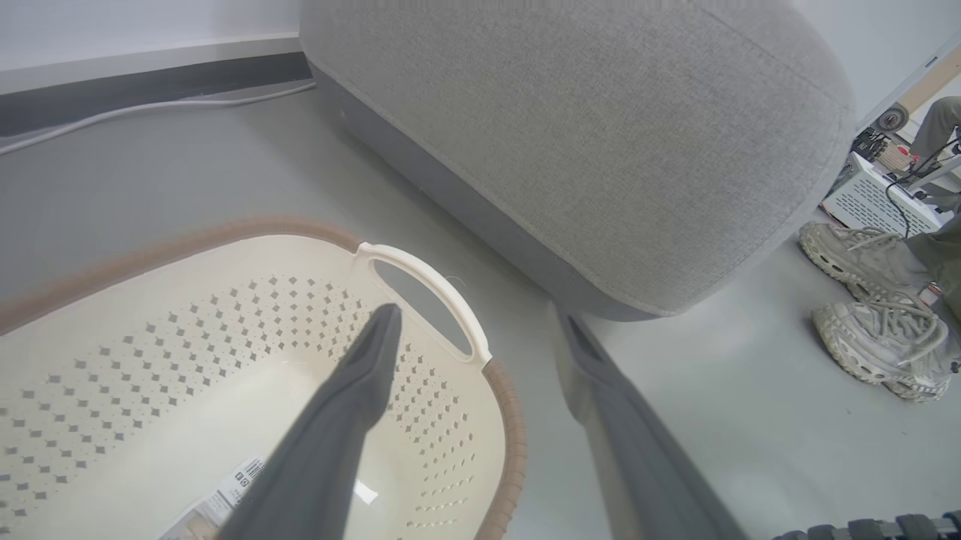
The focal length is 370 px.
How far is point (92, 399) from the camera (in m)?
0.201
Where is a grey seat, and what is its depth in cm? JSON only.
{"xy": [601, 136], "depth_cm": 28.9}
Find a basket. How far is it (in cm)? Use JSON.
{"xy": [149, 338], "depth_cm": 21.4}
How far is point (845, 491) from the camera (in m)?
0.473
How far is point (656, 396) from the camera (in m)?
0.464
